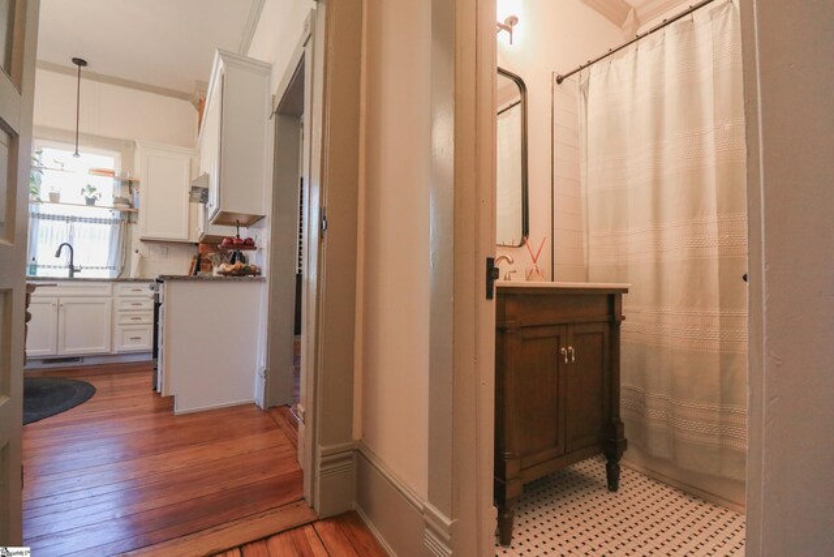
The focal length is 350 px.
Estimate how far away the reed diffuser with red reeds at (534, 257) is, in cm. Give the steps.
Edges: (542, 237), (542, 280)
Real span ≈ 23.3 cm
Span in the image = 280 − 237 = 43 px
Depth = focal length × real span ÷ span in the image = 350 × 23.3 ÷ 43 = 189.7 cm
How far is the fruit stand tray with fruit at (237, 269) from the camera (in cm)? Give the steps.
Edges: (215, 269), (259, 269)
Real span ≈ 33.1 cm
Span in the image = 259 − 215 = 44 px
Depth = focal length × real span ÷ span in the image = 350 × 33.1 ÷ 44 = 263.3 cm
